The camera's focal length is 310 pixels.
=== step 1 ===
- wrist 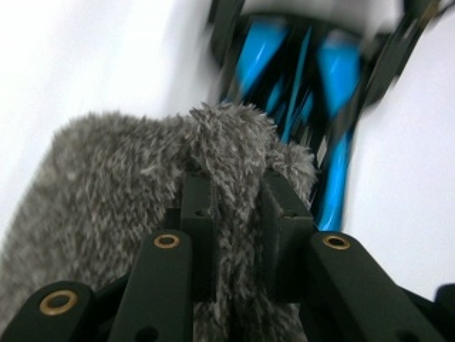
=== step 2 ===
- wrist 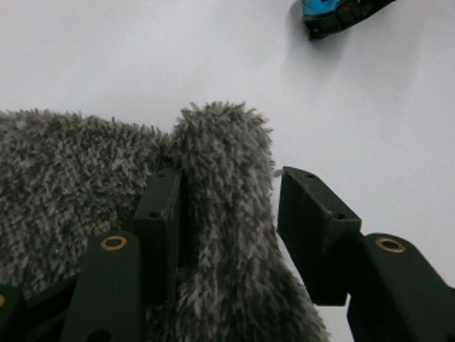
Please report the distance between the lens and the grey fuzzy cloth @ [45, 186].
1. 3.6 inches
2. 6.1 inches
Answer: 1
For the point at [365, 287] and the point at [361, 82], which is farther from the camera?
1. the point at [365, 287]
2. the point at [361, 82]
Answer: 2
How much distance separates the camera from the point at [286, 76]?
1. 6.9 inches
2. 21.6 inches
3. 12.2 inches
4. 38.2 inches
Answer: 1
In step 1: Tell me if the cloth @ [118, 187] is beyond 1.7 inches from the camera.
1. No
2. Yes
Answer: 2
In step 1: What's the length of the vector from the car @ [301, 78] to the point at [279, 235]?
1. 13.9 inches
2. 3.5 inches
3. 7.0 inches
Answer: 2
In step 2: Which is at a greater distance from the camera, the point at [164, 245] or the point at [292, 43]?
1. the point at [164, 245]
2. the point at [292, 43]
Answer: 2
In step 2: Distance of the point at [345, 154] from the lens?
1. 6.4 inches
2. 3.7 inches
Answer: 1
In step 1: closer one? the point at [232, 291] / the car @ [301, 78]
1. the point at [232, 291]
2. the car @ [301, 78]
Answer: 1
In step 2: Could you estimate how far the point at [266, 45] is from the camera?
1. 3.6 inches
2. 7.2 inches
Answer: 2
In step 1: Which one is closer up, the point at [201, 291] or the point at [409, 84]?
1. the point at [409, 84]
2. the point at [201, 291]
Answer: 2
